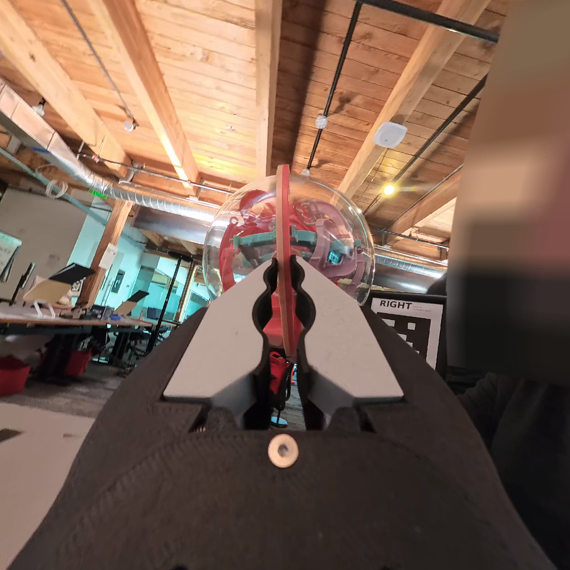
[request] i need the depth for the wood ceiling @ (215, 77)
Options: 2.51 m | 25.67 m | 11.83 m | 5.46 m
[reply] 2.51 m
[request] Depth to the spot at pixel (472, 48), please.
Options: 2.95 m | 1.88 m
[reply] 1.88 m
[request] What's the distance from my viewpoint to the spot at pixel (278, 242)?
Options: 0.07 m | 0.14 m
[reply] 0.14 m
